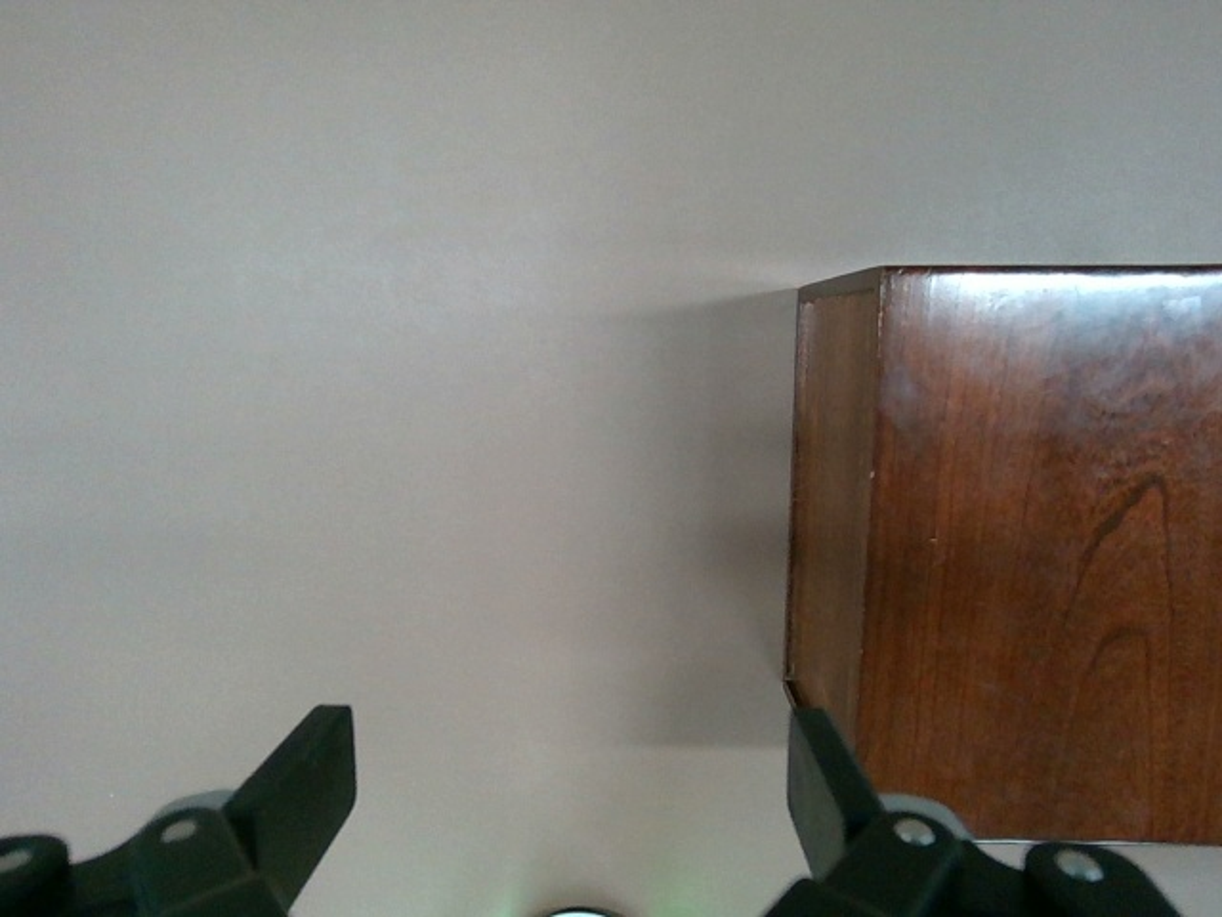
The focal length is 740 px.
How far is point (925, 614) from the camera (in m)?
0.43
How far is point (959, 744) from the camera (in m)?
0.44
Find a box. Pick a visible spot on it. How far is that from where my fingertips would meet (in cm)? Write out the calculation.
Where the fingertips would meet: at (570, 746), depth ≈ 16.4 cm
Box: at (1032, 554), depth ≈ 41.8 cm
Ahead = object depth - fingertip depth = 41.8 - 16.4 = 25.4 cm
Right of the fingertips ≈ 24.6 cm
Down from the fingertips ≈ -1.2 cm
Total distance = √(ahead² + right² + down²) = √(25.4² + 24.6² + (-1.2)²) = 35.4 cm
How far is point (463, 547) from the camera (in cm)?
64.7
